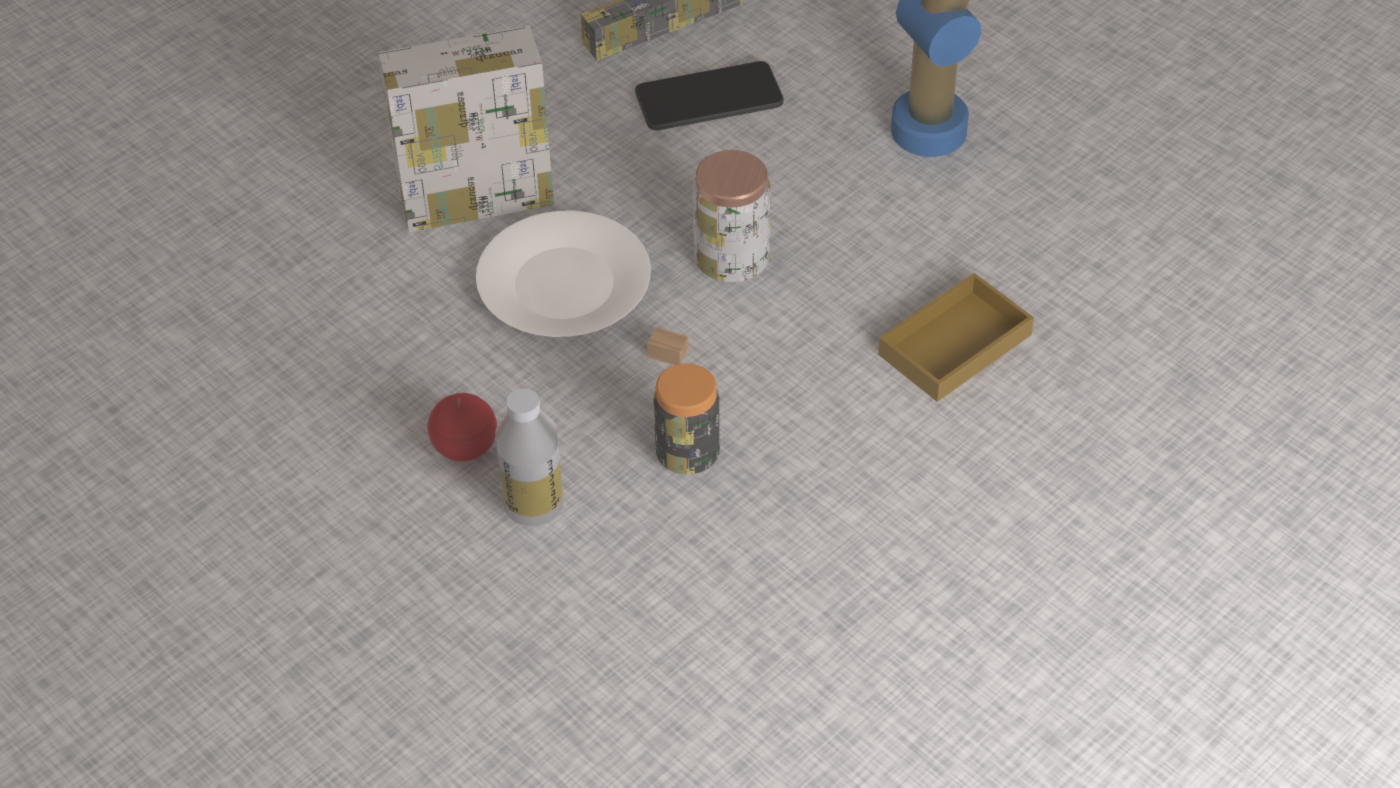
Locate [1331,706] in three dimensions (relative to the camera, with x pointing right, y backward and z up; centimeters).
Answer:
(56.5, -202.4, -28.0)

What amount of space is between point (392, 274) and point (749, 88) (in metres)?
0.473

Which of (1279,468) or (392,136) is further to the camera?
(392,136)

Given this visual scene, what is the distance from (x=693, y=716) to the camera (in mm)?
2024

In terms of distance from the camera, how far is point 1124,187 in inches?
96.89

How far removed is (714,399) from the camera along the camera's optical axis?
2145 millimetres

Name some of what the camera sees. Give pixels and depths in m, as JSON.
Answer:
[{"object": "bottle", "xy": [529, 461], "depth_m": 2.092}, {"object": "jar", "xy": [687, 419], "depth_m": 2.140}]

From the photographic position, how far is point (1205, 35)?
103.33 inches

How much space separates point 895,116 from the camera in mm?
2491

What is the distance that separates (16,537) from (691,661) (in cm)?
66.3

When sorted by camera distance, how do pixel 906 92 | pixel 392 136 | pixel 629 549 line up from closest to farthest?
pixel 629 549 < pixel 392 136 < pixel 906 92

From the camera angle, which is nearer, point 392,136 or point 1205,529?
point 1205,529

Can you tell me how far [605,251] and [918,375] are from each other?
1.212 feet

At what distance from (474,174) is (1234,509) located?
854 millimetres

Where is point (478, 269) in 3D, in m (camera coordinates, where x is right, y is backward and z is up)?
(-0.231, -2.363, 0.130)

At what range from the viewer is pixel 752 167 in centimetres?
230.7

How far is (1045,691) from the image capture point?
203.7 cm

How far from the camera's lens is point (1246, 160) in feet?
8.158
